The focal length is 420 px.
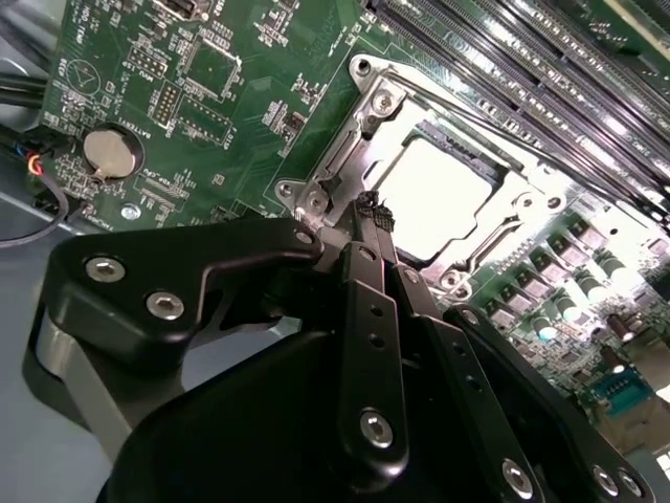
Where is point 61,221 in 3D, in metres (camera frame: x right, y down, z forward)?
(-0.117, -0.012, 0.176)

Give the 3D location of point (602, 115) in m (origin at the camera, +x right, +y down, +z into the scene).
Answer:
(0.097, -0.048, 0.147)

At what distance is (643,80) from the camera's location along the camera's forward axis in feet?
0.46

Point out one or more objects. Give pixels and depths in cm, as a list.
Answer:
- thin lever rod (481, 121): 15.1 cm
- cpu cover (370, 115): 14.9 cm

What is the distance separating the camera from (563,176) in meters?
0.16

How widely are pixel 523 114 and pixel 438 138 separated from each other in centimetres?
3.1

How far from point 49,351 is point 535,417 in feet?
0.33

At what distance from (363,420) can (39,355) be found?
60 mm

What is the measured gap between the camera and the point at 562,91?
0.470ft

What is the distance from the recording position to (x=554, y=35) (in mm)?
134

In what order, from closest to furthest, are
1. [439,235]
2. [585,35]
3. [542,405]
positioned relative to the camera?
[542,405] → [585,35] → [439,235]

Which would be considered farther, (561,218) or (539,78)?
(561,218)

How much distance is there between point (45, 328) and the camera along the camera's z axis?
0.07 meters

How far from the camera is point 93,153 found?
16.1cm

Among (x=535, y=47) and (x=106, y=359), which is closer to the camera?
(x=106, y=359)

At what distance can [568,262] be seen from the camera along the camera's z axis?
0.573ft

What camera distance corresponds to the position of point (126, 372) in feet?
0.23
